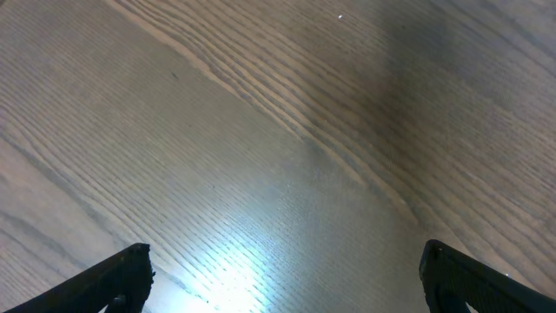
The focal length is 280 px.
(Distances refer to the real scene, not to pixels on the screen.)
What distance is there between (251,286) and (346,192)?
0.13 m

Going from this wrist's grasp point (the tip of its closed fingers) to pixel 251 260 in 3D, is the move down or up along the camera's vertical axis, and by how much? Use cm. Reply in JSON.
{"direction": "down", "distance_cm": 6.9}

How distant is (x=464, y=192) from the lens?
0.893 ft

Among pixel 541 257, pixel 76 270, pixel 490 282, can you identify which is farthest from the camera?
pixel 76 270

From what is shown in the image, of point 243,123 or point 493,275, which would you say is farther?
point 243,123

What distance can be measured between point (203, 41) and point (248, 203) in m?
0.18

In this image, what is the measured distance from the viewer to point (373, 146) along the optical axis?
0.917ft

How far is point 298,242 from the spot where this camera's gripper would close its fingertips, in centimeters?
19.0

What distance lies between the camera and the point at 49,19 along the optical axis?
0.31m

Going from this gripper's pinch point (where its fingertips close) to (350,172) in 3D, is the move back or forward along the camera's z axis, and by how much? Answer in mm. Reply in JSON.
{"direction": "forward", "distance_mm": 184}

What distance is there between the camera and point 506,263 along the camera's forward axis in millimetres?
266

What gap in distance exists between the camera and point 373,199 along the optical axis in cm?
27.6

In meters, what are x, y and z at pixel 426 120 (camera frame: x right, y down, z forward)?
(0.146, -0.036, 0.278)

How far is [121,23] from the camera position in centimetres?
30.2

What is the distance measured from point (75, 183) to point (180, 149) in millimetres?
119

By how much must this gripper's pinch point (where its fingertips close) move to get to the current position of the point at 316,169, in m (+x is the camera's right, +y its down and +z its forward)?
(0.038, -0.021, 0.186)

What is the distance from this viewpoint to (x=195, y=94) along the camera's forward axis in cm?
29.3

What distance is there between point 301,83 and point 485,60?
18.4 cm

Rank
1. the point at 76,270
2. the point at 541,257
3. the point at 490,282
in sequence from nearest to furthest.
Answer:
the point at 490,282, the point at 541,257, the point at 76,270

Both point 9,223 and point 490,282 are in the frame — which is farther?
point 9,223

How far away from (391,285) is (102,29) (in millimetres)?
399

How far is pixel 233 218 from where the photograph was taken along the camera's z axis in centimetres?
28.3

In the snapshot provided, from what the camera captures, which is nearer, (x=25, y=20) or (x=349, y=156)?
(x=349, y=156)

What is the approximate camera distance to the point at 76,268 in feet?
0.95

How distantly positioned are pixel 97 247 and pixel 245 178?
17.0 centimetres

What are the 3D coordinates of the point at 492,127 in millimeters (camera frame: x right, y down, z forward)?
(209, -29, 274)

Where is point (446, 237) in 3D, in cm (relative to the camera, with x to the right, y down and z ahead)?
(16.2, 7.8, 27.1)
